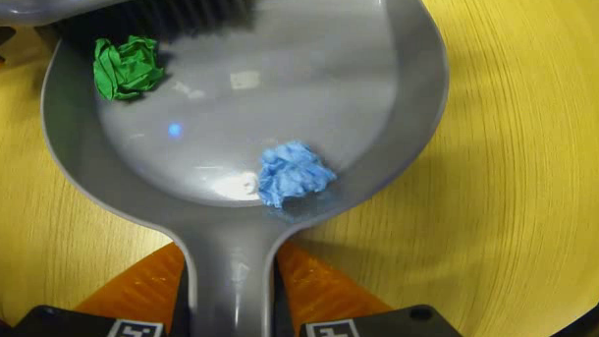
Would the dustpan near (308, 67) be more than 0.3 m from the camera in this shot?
nope

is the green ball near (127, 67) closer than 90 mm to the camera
nope

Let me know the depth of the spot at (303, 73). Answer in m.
about 0.163 m

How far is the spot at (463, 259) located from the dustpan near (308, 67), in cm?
about 14.8 cm

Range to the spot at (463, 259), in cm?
about 14.7 cm

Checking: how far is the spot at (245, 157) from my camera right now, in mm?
about 156 mm

